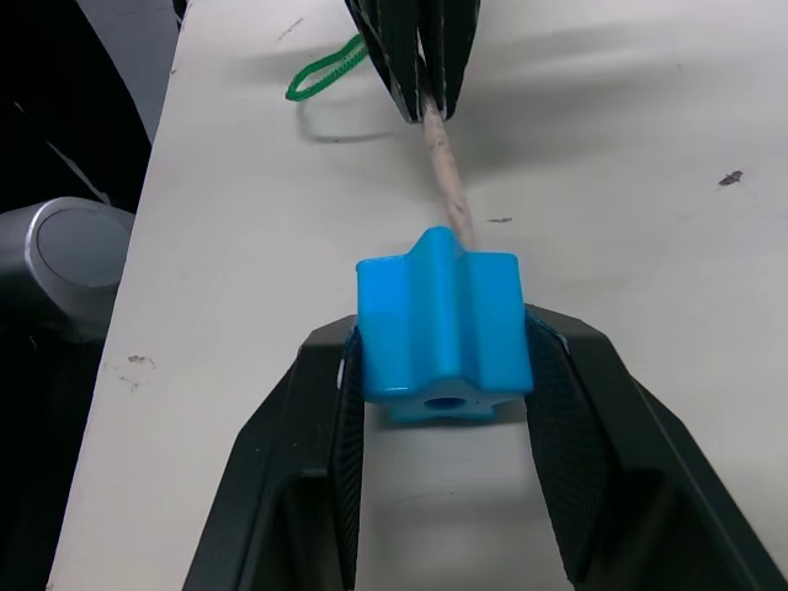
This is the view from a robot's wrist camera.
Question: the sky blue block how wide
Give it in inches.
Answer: 1.2 inches

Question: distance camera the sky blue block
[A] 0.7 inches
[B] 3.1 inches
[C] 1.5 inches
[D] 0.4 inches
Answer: [B]

